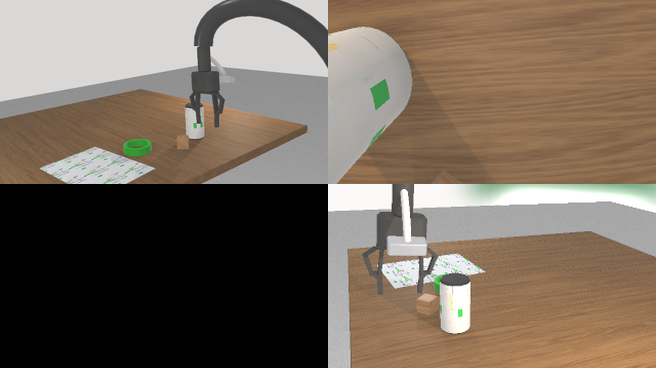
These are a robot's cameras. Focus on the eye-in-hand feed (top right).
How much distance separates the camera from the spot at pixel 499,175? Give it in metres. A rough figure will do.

I'd estimate 0.23 metres.

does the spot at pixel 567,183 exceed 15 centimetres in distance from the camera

Yes.

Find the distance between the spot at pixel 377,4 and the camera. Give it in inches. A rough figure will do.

Around 8 inches.

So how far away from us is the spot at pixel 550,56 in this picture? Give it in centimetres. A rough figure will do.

Roughly 20 centimetres.

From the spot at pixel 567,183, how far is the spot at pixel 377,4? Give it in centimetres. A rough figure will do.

About 18 centimetres.

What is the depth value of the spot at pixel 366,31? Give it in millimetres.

Maybe 186 millimetres.

